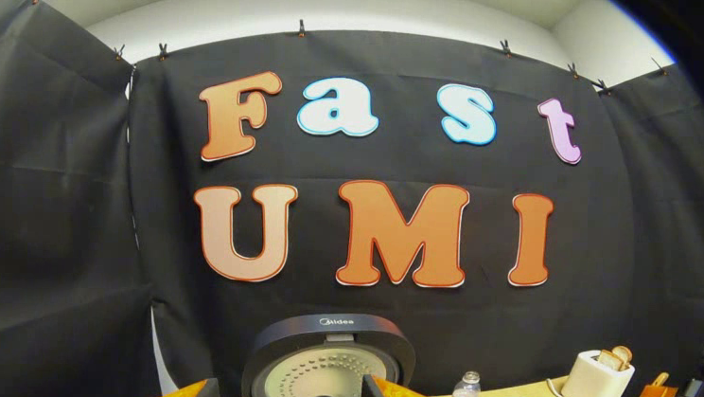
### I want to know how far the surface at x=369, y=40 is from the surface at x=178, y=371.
~1.54 m

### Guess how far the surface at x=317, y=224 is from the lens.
~0.83 m

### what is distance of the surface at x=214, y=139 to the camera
~0.88 m

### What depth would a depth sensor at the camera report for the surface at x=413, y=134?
~0.88 m

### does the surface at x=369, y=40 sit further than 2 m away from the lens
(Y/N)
N

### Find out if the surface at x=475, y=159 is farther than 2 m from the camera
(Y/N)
N

